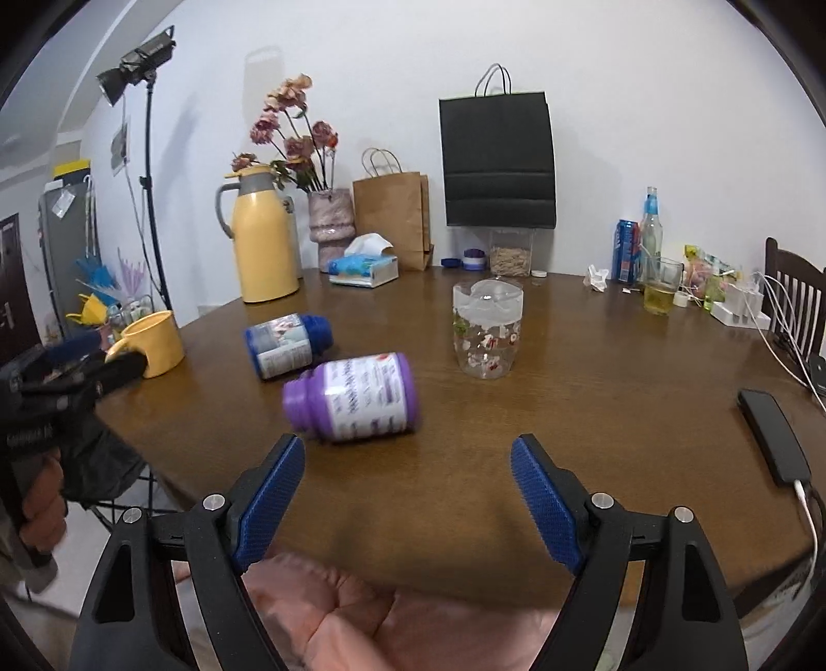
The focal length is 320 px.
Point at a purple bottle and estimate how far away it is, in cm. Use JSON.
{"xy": [354, 397], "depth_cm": 22.7}
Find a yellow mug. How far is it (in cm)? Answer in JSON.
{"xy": [152, 344], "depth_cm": 35.0}
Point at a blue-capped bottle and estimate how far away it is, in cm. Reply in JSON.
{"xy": [288, 344], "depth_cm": 33.0}
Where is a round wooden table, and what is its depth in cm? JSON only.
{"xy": [592, 412], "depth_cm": 26.0}
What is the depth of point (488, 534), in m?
0.17
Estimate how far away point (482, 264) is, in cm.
78.2
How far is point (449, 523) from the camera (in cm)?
17.8
